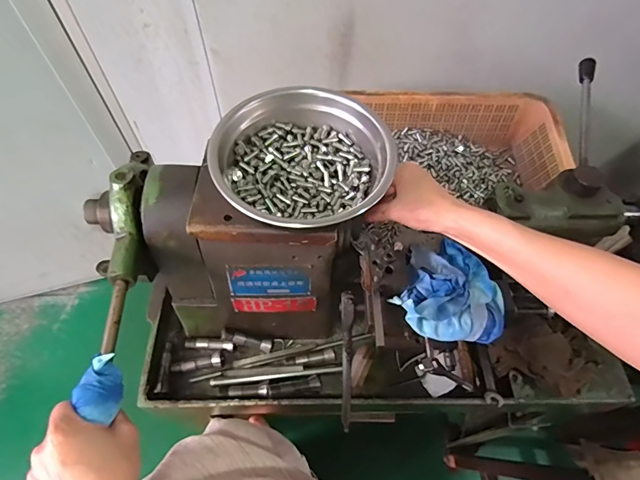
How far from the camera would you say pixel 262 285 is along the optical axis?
488mm

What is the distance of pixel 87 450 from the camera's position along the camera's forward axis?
306 mm

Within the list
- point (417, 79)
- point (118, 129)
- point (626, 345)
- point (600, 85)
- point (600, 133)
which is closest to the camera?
point (626, 345)

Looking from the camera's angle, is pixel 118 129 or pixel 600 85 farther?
pixel 600 85

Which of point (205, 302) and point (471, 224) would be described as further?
point (205, 302)

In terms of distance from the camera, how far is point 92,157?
94.6cm

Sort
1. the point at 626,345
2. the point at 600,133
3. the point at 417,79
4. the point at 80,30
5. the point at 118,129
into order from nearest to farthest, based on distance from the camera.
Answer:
1. the point at 626,345
2. the point at 80,30
3. the point at 417,79
4. the point at 118,129
5. the point at 600,133

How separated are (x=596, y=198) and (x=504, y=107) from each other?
331mm

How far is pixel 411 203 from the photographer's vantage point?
413 millimetres

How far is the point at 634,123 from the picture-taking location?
1.065 m

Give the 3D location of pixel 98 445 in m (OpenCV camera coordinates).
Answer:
(-0.174, 0.162, 0.312)

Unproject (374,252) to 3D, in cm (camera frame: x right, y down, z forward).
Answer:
(5.8, 1.3, 42.6)

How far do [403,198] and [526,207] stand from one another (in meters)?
0.154

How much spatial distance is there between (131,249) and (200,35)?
0.480m

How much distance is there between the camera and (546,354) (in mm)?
539

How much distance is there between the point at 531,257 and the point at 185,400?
471 millimetres

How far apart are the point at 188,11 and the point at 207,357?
575 millimetres

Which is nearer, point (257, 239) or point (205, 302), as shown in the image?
point (257, 239)

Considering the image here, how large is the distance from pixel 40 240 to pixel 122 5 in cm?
78.6

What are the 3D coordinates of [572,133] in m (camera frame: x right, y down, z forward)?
(0.691, -0.292, 1.091)

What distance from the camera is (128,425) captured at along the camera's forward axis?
0.340 m

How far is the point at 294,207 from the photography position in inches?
15.72

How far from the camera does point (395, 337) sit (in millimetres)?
445
